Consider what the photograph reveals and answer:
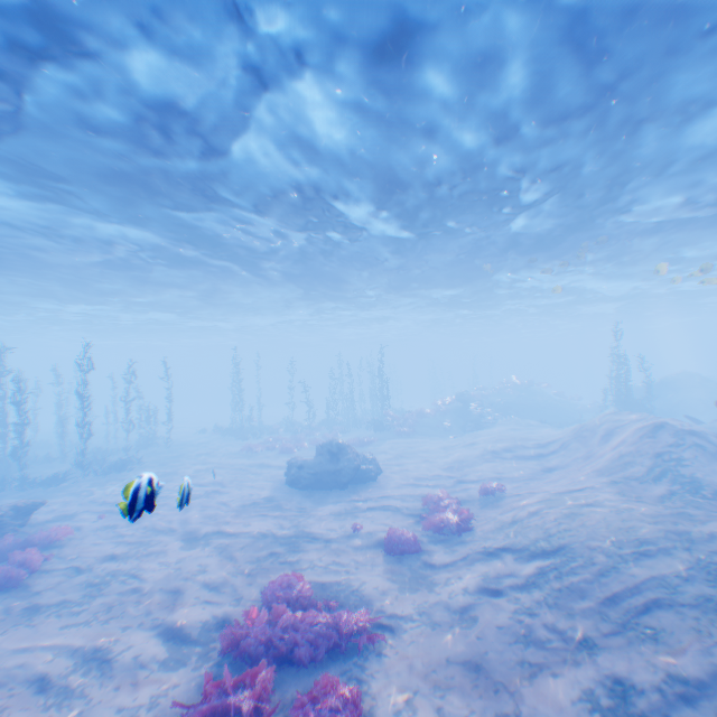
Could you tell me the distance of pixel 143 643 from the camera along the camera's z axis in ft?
24.8

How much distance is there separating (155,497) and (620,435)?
16.8 meters

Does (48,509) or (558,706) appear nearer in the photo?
(558,706)

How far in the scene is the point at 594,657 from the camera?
5.83 metres

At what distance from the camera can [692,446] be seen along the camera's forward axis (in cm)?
1191

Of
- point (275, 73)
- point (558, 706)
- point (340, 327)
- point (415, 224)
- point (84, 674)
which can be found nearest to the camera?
point (558, 706)

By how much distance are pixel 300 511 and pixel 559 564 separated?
961 cm

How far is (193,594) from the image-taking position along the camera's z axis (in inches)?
363

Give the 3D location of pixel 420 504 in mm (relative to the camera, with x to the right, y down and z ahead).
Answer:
(2562, 6025, 14773)

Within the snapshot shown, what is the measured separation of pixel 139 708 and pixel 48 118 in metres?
13.7

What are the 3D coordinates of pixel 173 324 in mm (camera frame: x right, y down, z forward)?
(-23290, -4292, 45031)

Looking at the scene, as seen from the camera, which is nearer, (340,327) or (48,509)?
(48,509)

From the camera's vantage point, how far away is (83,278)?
2430 cm

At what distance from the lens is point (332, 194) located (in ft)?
46.9

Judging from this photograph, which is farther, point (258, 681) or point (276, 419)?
point (276, 419)

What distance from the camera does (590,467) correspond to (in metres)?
13.8

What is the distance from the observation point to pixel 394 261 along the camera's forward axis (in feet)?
76.0

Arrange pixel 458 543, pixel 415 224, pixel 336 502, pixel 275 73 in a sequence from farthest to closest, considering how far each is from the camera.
pixel 415 224 → pixel 336 502 → pixel 458 543 → pixel 275 73

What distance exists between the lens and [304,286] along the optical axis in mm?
28578

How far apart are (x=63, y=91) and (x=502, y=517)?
17144 millimetres

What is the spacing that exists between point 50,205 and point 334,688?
61.1 feet

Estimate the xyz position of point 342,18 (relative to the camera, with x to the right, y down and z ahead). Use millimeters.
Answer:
(-330, -6902, 7277)

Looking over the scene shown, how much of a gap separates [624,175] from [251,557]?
19.0 m
